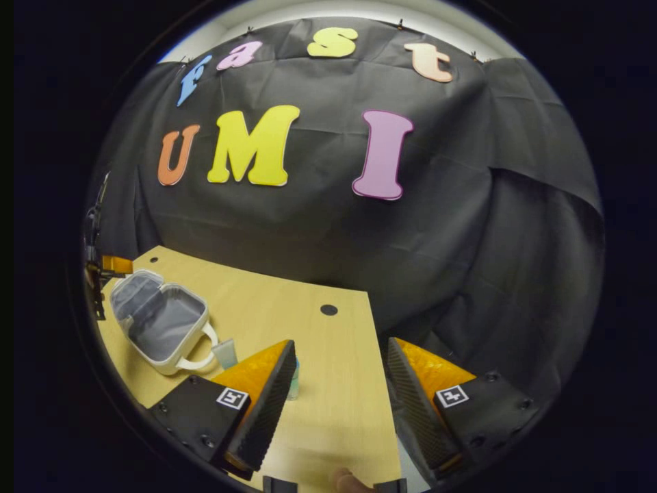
Q1. Compute the depth of the spot at (x=465, y=116) in camera coordinates.
A1. 0.582m.

Q2. Nearer to camera: the spot at (x=163, y=271), or the spot at (x=189, y=300)?
A2. The spot at (x=189, y=300), by the look of it.

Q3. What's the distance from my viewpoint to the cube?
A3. I don't see the cube anywhere in the frame.

Q4. Range to the open suitcase?
A4. The camera is 0.411m from the open suitcase.

